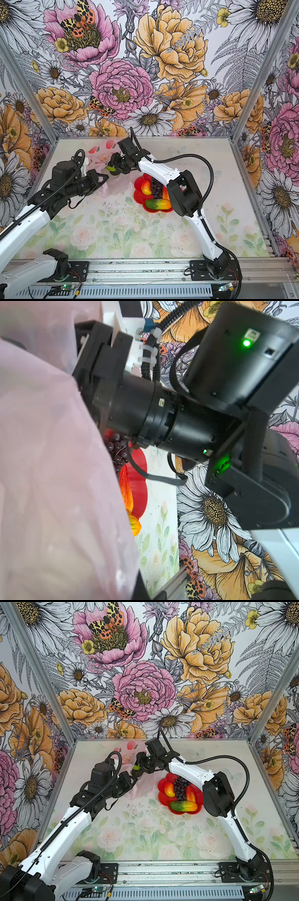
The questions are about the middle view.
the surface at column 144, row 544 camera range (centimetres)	53.6
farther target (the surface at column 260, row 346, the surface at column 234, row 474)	surface at column 234, row 474
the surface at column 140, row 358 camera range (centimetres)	19.4
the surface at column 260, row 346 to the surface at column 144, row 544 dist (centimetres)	53.0
